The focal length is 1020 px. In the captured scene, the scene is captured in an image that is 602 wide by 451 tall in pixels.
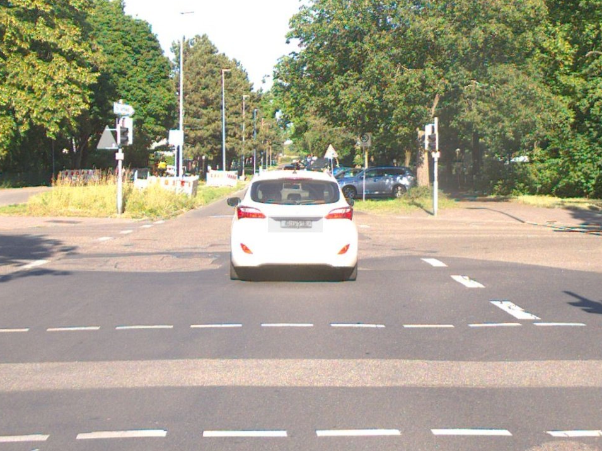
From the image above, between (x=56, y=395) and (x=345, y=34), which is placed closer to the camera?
(x=56, y=395)

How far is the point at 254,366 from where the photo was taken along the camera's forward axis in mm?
8042

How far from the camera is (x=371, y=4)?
38.9 metres

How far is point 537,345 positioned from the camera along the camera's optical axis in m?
9.23

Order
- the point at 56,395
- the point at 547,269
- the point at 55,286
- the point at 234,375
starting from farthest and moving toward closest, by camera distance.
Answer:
the point at 547,269 → the point at 55,286 → the point at 234,375 → the point at 56,395

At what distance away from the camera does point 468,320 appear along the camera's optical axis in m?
10.6

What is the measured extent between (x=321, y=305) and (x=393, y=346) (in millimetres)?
2564

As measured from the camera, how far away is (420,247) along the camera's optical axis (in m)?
20.4

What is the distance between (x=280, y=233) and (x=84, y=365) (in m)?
5.23

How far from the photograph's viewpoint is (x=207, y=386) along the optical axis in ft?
23.9

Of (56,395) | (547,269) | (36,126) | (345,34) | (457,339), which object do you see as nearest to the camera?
(56,395)

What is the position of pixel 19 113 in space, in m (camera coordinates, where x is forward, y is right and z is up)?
(61.95, -17.10, 6.47)

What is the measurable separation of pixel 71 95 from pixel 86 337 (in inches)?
2227

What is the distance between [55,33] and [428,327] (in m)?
59.0

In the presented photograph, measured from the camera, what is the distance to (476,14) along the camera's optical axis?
39.9 m

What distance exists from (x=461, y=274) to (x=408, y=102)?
28.0m

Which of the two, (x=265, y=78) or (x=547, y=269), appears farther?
(x=265, y=78)

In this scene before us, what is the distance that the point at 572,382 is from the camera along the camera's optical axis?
759 cm

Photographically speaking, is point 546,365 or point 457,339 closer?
point 546,365

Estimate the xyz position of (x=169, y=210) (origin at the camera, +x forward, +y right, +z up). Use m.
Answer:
(36.30, -4.66, 0.54)

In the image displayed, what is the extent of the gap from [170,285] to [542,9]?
32.7m

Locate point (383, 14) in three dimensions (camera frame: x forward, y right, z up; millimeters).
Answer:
(39821, 3268, 7948)

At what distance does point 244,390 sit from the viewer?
724 cm
